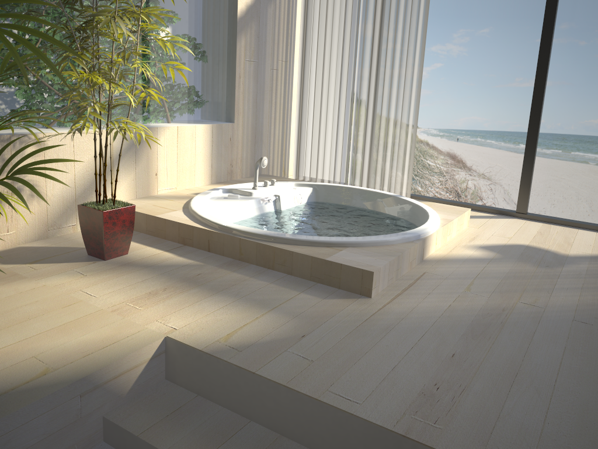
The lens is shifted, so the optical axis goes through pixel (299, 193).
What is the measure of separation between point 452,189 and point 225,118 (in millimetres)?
10940

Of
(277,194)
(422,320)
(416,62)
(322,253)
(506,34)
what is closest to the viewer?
(422,320)

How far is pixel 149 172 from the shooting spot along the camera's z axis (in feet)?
11.4

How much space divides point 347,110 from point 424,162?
984 centimetres

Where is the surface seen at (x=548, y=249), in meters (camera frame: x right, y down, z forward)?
(1.55, 0.35, 3.20)

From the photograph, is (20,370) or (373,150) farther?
(373,150)

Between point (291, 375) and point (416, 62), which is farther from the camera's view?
point (416, 62)

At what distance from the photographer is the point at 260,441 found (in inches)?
63.3

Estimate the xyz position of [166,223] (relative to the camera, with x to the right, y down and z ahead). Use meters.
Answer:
(-0.76, 0.17, 2.97)

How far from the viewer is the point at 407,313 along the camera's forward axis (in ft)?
7.17

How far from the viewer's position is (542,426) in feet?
4.86

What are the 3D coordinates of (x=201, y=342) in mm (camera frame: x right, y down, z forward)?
(-348, 532, 1849)

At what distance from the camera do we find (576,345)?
1.98 m

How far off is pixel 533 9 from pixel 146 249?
42.0 ft

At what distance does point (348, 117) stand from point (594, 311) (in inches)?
107

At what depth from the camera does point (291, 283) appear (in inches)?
96.2

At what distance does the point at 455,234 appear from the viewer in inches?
134

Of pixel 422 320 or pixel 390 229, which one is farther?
pixel 390 229

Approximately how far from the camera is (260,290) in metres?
2.33

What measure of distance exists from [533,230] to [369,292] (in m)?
1.91

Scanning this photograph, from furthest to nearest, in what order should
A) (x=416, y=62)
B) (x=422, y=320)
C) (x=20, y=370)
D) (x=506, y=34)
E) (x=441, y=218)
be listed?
(x=506, y=34), (x=416, y=62), (x=441, y=218), (x=422, y=320), (x=20, y=370)

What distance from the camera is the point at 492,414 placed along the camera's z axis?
5.00ft

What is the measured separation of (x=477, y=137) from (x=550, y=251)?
11.0 meters
